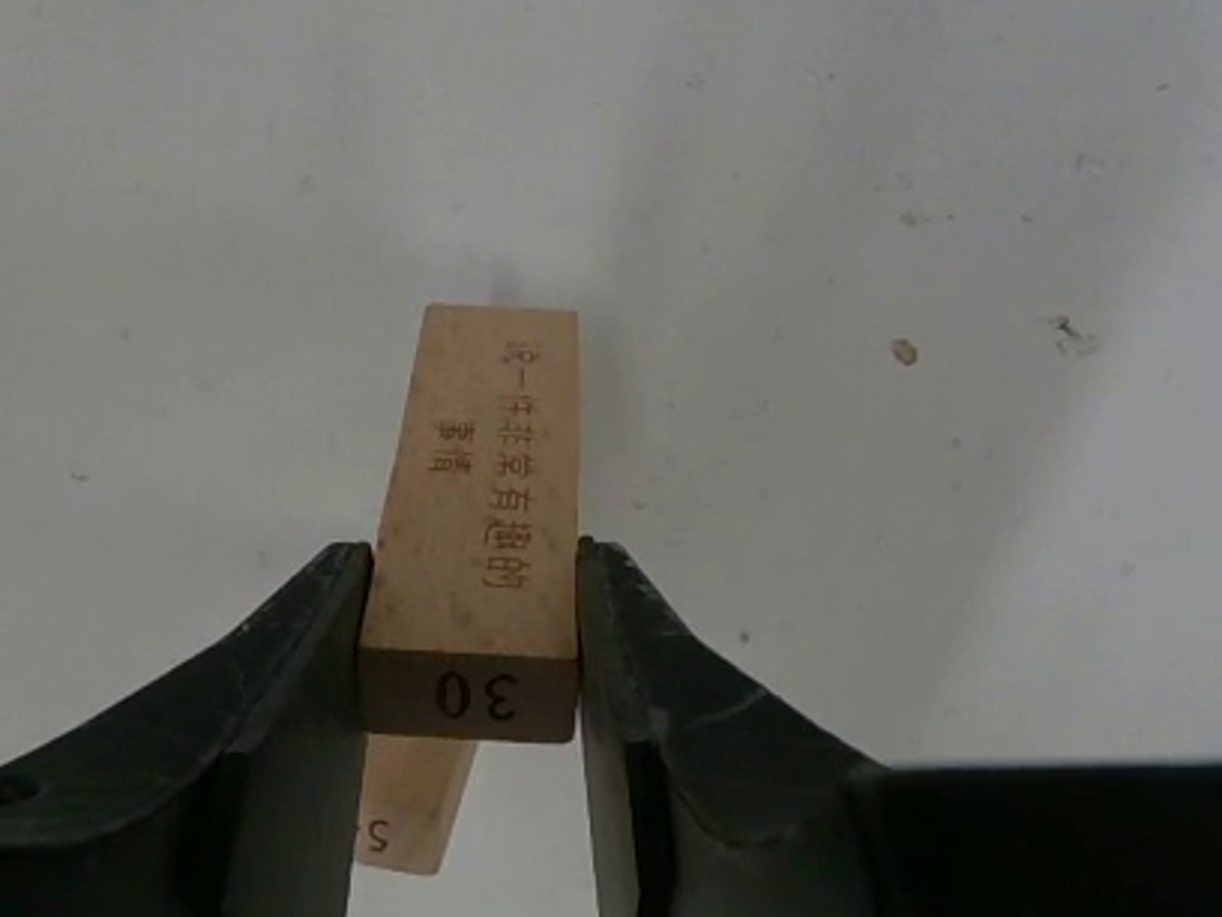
[request] What's the camera depth reading for the wood block near (468, 642)?
[reply] About 130 mm.
[request] What's the minimum gripper opening that fits around the wood block near (468, 642)?
[reply] About 24 mm.
